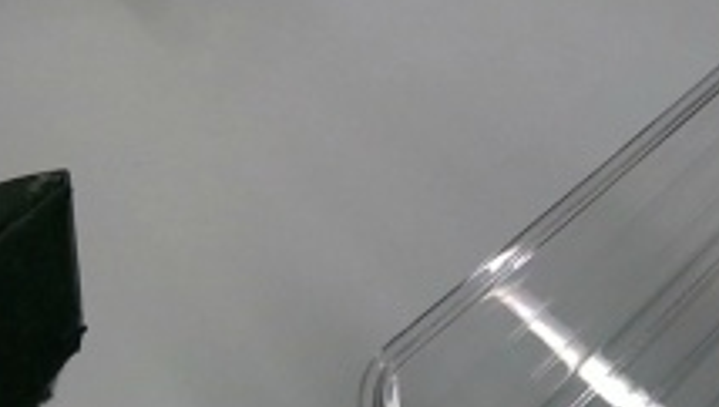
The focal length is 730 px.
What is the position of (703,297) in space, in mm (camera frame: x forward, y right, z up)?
(185, 86, -23)

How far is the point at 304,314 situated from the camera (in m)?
0.201

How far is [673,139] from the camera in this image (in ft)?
0.696

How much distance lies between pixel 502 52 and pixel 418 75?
0.096 ft

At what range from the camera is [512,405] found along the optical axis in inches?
7.00

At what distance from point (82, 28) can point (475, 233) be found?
0.602ft

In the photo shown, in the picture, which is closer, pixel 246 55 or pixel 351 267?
pixel 351 267

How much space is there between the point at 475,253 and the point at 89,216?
0.400ft

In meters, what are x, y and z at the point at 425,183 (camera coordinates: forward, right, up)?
(0.218, 0.019, 0.006)

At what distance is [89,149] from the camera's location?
0.817 feet

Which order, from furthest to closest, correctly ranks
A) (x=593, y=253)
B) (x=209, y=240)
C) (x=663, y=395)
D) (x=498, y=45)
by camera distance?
(x=498, y=45)
(x=209, y=240)
(x=593, y=253)
(x=663, y=395)

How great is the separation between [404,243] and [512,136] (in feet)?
0.160

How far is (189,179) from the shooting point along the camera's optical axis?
0.767ft

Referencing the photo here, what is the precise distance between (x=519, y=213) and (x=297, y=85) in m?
0.090

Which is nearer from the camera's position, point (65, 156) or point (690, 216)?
point (690, 216)

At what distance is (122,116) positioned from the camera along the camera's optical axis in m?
0.256

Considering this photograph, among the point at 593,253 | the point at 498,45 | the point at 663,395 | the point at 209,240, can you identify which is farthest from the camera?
the point at 498,45

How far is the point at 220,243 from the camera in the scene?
218 mm

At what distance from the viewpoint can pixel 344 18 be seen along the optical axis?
0.869ft

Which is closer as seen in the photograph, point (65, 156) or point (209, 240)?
point (209, 240)

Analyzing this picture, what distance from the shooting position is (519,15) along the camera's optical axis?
0.823 ft

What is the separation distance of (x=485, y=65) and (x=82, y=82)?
0.148 metres

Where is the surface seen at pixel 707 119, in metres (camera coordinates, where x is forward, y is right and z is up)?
(0.214, 0.102, 0.025)
